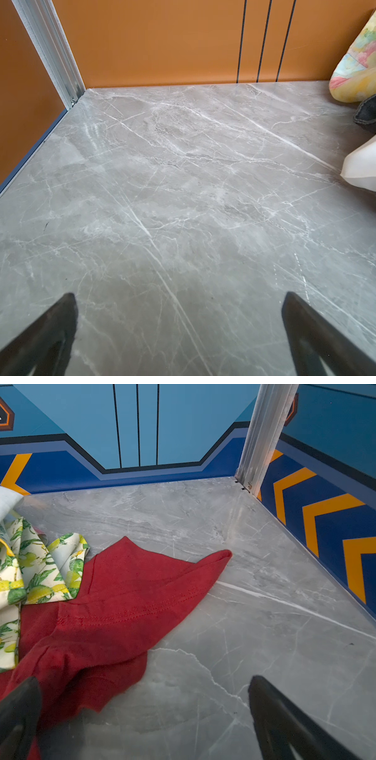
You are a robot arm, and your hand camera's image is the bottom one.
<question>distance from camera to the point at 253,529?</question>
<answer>332 mm</answer>
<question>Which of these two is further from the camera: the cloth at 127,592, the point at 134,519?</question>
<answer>The point at 134,519</answer>
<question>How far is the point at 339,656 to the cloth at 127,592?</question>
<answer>198 mm</answer>
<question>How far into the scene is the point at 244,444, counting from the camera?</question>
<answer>452 mm</answer>
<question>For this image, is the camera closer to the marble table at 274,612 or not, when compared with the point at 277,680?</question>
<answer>No</answer>
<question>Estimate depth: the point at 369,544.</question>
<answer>313 mm</answer>
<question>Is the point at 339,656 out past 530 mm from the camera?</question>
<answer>No</answer>
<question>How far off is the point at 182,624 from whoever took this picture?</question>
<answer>213 mm</answer>
